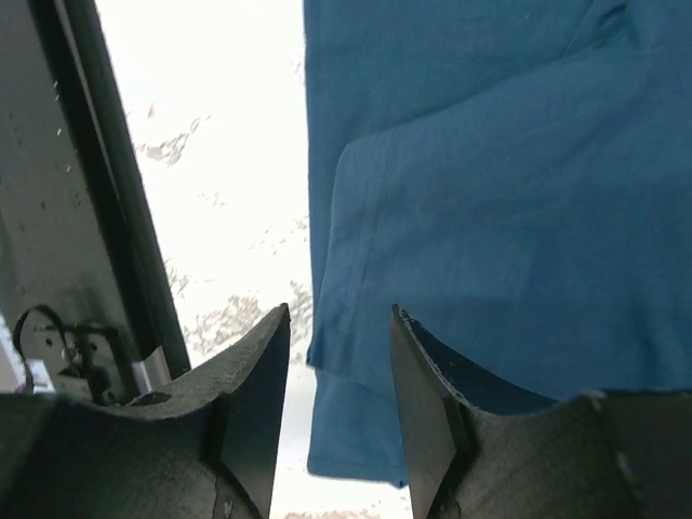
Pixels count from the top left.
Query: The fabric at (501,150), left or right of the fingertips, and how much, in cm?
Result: right 6.2 cm
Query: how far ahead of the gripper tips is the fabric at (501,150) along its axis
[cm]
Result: 5.5 cm
